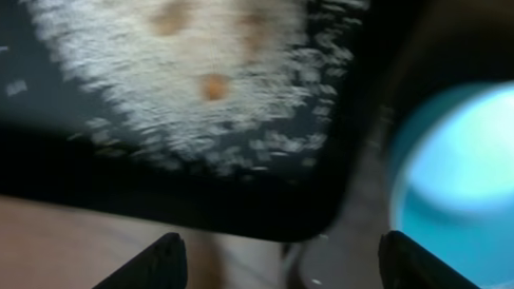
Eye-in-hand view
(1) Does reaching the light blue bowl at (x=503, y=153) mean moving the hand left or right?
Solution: Easy: right.
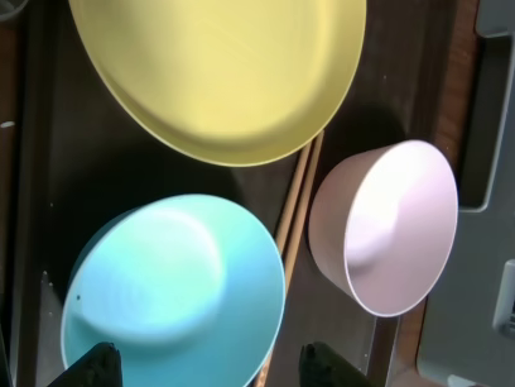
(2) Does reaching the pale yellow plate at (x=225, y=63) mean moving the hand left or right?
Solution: Easy: right.
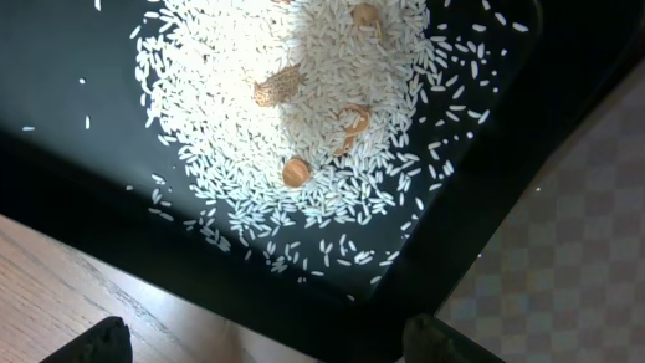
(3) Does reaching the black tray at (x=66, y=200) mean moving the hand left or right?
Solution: Easy: left.
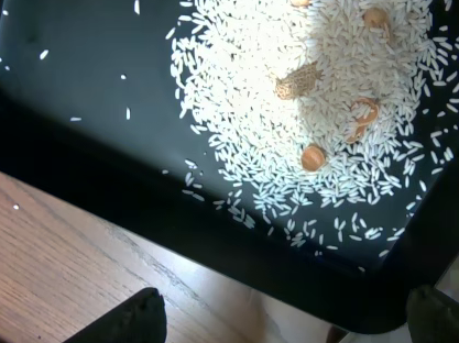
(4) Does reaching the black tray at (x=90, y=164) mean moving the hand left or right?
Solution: Easy: left.
